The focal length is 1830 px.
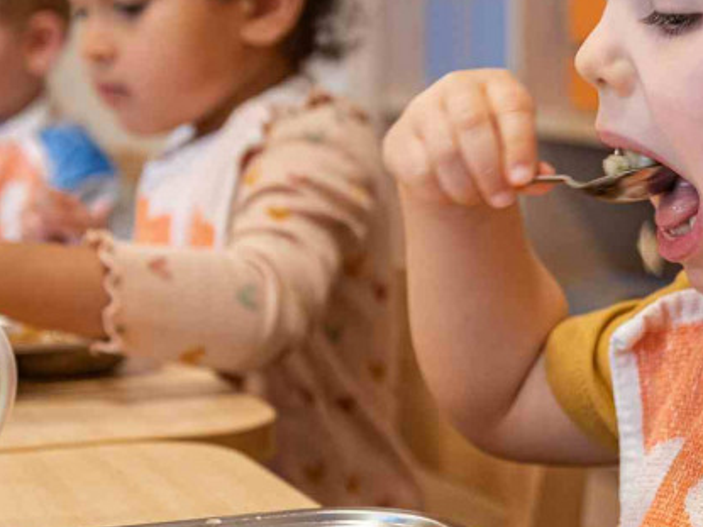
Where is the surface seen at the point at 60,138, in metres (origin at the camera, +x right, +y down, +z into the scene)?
(-0.36, -0.16, 2.28)

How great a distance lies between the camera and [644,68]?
31.3 inches

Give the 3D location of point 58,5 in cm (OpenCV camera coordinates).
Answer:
(-37, -33, 235)

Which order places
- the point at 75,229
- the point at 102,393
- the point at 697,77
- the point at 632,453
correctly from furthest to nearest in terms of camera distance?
the point at 75,229 > the point at 102,393 > the point at 632,453 > the point at 697,77

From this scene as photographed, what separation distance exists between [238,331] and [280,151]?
27cm

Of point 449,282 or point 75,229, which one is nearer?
point 449,282

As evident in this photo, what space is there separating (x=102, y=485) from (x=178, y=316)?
31 cm

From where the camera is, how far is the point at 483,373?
3.40ft

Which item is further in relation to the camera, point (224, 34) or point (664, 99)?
point (224, 34)

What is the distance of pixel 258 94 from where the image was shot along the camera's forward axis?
5.60ft

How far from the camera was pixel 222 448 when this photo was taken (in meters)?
1.05

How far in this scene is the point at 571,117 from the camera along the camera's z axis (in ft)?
7.95

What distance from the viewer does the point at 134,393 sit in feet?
3.98

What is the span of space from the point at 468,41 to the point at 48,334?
5.35 feet

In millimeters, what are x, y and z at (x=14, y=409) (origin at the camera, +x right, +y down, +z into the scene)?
(-204, 88, 1141)

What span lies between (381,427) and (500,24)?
1.26m

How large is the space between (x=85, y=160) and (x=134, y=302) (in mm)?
1058

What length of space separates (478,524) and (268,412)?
0.33 m

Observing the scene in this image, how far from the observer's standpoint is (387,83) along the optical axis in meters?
3.06

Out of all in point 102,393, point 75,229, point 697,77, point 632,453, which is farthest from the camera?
point 75,229

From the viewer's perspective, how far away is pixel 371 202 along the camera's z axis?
1535mm

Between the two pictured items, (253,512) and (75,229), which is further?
(75,229)

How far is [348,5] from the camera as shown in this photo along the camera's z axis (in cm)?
224
